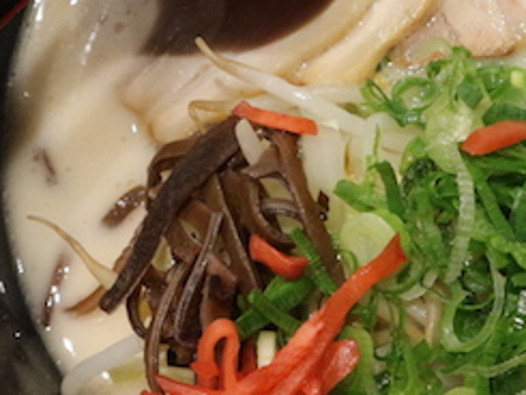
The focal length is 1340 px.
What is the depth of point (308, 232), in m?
0.244
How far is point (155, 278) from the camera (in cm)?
25.6
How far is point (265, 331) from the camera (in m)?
0.243
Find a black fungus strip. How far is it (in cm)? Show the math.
Pixel: (172, 205)
Edges: (101, 308), (230, 116)
Apparent span = √((230 − 101)² + (308 − 116)²) = 231 px
Real span ≈ 4.4 cm
Depth = focal length × real span ÷ apparent span = 1340 × 4.4 ÷ 231 = 25.5 cm
